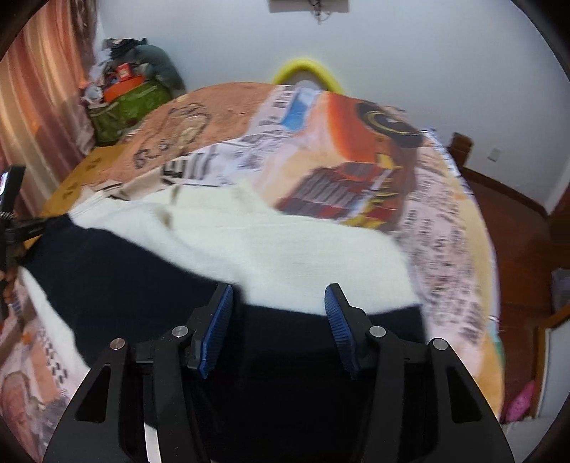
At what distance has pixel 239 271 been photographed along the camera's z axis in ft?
0.469

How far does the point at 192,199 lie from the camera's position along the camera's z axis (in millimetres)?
246

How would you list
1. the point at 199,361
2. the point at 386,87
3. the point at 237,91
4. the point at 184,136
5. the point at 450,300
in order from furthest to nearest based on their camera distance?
the point at 386,87 → the point at 237,91 → the point at 184,136 → the point at 450,300 → the point at 199,361

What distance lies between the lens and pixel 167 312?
122mm

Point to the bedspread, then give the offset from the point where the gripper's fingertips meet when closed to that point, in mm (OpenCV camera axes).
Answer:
(356,160), offset (125, -159, 194)

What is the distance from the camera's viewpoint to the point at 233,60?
39.68 inches

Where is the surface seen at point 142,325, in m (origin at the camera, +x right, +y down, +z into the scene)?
(-0.088, 0.057, 0.114)

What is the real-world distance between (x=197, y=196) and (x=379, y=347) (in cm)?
24.7

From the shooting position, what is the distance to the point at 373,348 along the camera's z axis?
6.8 cm

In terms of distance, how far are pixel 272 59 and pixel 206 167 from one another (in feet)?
3.749

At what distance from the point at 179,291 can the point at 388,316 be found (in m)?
0.134

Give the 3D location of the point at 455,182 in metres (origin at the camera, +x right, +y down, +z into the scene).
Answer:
(0.319, -0.097, 0.291)

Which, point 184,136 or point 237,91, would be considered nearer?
point 184,136

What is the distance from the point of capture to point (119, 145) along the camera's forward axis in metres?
0.626

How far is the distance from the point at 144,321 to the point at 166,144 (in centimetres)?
49.1

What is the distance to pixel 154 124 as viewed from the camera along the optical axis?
507 mm

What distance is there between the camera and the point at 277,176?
0.760 feet

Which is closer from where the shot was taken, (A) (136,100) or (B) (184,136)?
(B) (184,136)
